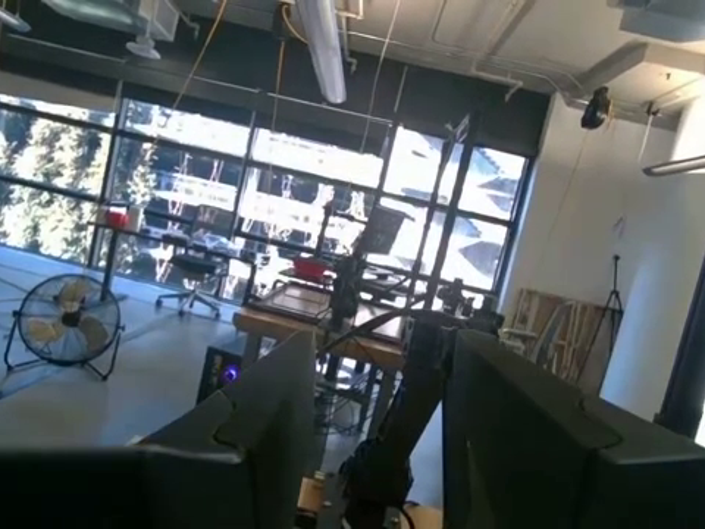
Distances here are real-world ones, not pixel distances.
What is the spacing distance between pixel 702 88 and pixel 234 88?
409.2 centimetres

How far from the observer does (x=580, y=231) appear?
4.536 metres

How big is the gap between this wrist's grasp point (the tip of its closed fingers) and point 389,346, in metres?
1.821

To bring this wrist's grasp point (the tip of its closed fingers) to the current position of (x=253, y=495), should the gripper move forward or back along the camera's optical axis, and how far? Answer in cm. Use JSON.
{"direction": "back", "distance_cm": 5.3}

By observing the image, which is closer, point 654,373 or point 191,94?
point 654,373

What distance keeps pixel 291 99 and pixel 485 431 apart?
191.58 inches

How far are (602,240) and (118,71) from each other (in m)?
4.973

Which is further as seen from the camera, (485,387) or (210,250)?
(210,250)

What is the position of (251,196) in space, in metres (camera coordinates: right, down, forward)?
(-0.988, -0.669, 4.666)

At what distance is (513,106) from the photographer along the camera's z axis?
15.229 ft

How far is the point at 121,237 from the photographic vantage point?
465.9 centimetres

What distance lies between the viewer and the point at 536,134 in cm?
463.5

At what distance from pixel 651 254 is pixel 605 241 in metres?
0.394

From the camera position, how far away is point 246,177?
466.0cm

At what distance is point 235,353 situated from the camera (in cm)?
259.4

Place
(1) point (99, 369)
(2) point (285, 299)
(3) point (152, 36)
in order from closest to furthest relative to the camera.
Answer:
(2) point (285, 299) → (1) point (99, 369) → (3) point (152, 36)

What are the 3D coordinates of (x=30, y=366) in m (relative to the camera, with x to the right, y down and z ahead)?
(-1.940, 0.614, 2.815)

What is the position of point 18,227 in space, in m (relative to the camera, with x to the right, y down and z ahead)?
(-3.328, -0.373, 4.671)

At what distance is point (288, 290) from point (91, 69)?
3.652 metres

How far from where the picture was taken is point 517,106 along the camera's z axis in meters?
4.640

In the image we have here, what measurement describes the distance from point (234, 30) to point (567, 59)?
10.138 feet

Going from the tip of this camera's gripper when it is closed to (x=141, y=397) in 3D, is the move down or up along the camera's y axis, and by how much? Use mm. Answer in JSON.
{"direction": "down", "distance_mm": 763}

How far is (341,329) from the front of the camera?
1.955 metres

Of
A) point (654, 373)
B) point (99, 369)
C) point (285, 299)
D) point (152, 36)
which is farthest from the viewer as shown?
point (152, 36)

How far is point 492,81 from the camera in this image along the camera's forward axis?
458.2cm

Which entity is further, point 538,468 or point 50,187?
point 50,187

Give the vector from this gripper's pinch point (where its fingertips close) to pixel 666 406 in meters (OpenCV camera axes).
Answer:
(0.395, 0.163, 0.499)
